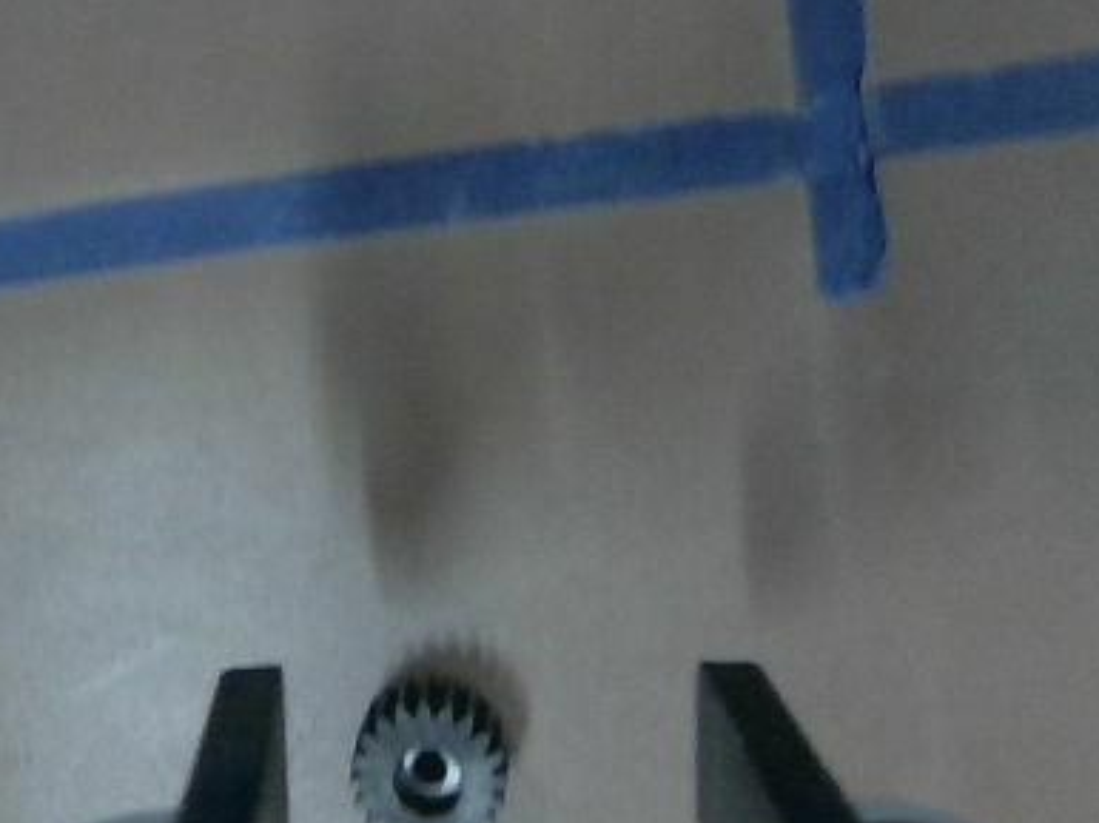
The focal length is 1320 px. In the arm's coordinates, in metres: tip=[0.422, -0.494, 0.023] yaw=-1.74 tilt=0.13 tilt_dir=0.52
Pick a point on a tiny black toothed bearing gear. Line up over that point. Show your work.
Tiny black toothed bearing gear: at (431, 761)
Where the gripper would land: (490, 662)
Gap right in the picture ≈ -0.008 m
Gap up in the picture ≈ -0.013 m
Picture right, in the arm's axes = (cos(yaw), sin(yaw)) = (cos(-1.74), sin(-1.74)) = (-0.168, -0.986)
Picture up, in the arm's axes = (-sin(yaw), cos(yaw)) = (0.986, -0.168)
Move = gap right * picture right + gap up * picture up = -0.008 * (-0.168, -0.986) + (-0.013) * (0.986, -0.168) = (-0.011, 0.010) m
New position = tip + move = (0.422, -0.494) + (-0.011, 0.010) = (0.411, -0.484) m
Distance to move = sqrt((-0.011)^2 + 0.010^2) = 0.015 m
Already lined up (within 0.02 m)? 0.015 < 0.02, so yes
